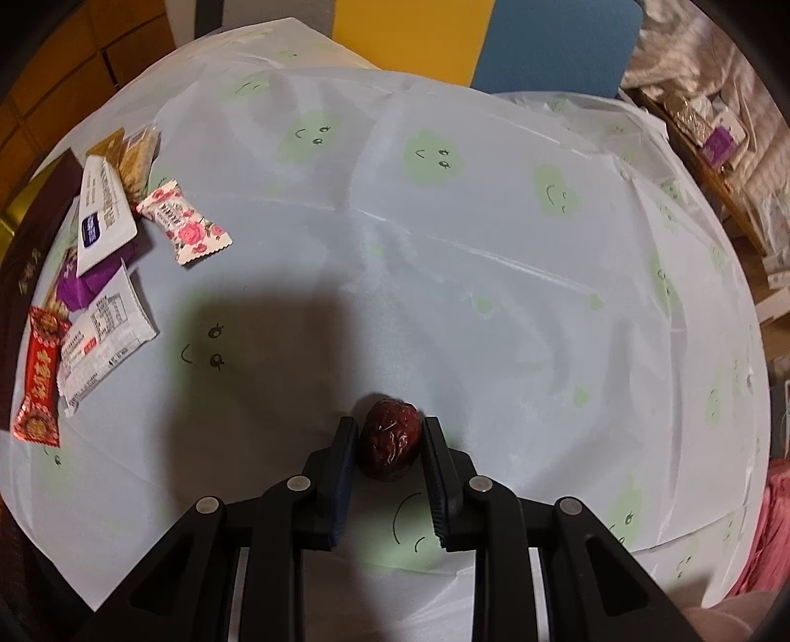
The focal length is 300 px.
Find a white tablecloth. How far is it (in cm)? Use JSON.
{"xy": [444, 276], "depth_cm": 15.2}
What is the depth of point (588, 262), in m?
0.168
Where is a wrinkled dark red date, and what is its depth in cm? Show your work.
Location: (390, 440)
Endpoints: (378, 480), (402, 400)
Size in the image = sqrt((402 - 378)^2 + (480 - 400)^2) = 84 px
True size ≈ 3.3 cm
Depth = focal length * true size / size in the image = 300 * 3.3 / 84 = 11.8 cm
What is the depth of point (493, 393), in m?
0.135
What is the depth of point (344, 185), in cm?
16.4
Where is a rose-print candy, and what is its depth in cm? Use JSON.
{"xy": [184, 222], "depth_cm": 13.3}
